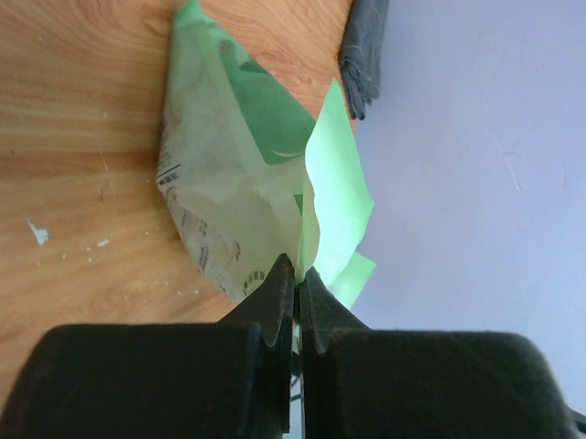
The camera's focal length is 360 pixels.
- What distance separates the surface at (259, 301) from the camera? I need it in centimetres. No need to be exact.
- 10cm.
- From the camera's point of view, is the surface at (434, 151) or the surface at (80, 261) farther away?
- The surface at (434, 151).
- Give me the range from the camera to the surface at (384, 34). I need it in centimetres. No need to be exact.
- 71cm.
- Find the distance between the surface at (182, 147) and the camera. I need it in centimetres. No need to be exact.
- 23cm.
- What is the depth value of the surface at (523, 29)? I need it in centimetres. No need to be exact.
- 64cm.
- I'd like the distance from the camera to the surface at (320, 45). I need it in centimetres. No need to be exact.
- 49cm.
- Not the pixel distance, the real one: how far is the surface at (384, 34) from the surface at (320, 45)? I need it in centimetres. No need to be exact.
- 30cm.
